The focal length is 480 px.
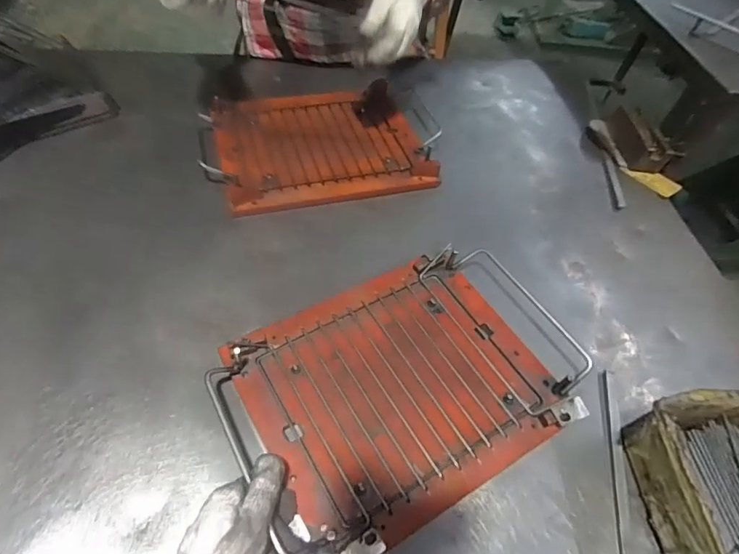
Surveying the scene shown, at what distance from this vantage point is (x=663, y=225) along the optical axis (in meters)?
0.74

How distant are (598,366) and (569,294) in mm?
104

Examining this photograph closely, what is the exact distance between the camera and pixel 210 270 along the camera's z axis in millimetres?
552

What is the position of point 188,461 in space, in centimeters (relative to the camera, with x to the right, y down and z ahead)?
(-17.3, 17.5, 44.2)

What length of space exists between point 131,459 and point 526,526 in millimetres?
372

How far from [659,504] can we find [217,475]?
40.5 cm

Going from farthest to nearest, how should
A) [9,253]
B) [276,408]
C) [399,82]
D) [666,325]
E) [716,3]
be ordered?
[716,3], [399,82], [666,325], [9,253], [276,408]

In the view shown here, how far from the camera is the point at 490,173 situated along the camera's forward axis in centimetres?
75.3

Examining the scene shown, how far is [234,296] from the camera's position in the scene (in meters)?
0.54

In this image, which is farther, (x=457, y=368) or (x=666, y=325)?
(x=666, y=325)

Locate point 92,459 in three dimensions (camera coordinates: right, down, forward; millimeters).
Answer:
(-261, 172, 428)

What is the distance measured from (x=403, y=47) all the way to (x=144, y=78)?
47.2 centimetres

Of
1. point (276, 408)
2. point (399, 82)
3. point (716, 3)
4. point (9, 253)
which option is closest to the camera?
point (276, 408)

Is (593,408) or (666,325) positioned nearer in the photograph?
(593,408)

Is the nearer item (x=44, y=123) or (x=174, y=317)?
(x=174, y=317)

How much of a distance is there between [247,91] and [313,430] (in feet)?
1.98

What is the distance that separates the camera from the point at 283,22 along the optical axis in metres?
0.80

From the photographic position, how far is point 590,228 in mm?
727

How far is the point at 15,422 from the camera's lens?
42.9cm

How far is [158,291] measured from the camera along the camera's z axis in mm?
524

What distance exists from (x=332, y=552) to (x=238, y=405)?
0.16m

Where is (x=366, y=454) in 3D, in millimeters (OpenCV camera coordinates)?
(-5, 169, 463)

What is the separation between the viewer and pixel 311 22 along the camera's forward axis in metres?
0.79
